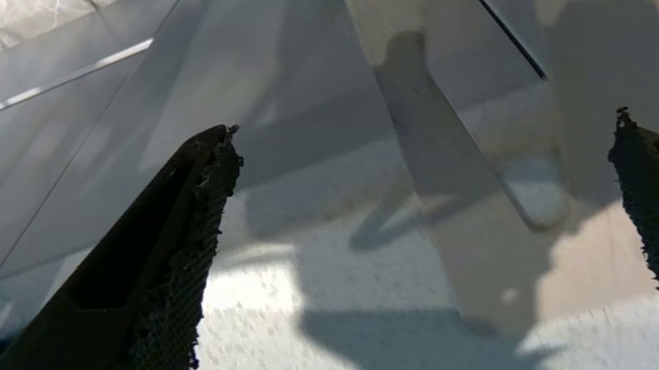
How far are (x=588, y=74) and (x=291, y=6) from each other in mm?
369

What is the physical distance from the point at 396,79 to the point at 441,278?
86 millimetres

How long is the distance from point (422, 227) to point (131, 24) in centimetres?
60.0

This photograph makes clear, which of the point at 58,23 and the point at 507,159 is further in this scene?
the point at 58,23

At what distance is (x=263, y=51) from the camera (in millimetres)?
416

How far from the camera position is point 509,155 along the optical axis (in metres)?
0.170

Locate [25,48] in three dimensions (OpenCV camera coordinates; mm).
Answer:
(-447, -202, 828)

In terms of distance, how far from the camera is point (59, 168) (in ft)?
1.286

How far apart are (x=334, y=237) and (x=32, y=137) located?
1.258 feet

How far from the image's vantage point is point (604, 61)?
0.151 metres

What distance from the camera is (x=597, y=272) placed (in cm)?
21.1

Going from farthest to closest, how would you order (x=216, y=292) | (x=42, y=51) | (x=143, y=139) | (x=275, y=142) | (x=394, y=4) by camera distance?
(x=42, y=51), (x=143, y=139), (x=275, y=142), (x=216, y=292), (x=394, y=4)

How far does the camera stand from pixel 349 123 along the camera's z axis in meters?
0.279

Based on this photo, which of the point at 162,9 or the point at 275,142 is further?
the point at 162,9

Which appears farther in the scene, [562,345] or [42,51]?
[42,51]

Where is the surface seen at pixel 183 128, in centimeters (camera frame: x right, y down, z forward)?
(-9.4, -3.7, 36.2)

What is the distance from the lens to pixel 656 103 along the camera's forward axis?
0.162 metres

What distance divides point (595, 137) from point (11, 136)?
0.492m

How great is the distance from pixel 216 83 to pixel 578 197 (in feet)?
0.947

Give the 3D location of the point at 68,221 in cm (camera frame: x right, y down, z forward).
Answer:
(-14.6, 2.0, 32.0)

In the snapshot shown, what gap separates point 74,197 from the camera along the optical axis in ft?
1.130

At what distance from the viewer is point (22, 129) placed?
50.2 cm

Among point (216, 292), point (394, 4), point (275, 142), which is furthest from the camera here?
point (275, 142)
